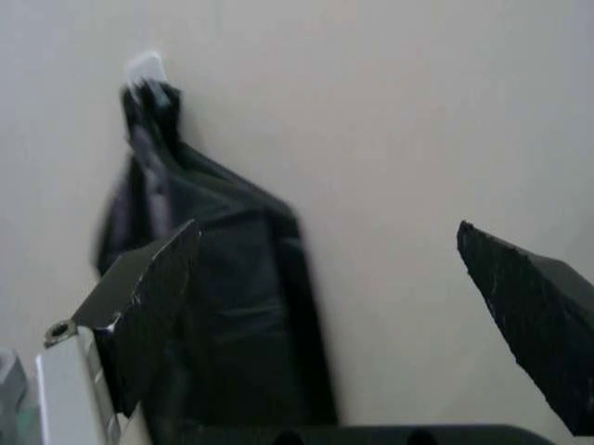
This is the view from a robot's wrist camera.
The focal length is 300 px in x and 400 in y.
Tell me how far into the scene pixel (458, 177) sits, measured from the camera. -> 14.2 in.
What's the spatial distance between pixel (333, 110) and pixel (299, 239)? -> 5.1 in.
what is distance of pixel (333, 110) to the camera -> 14.4 in.
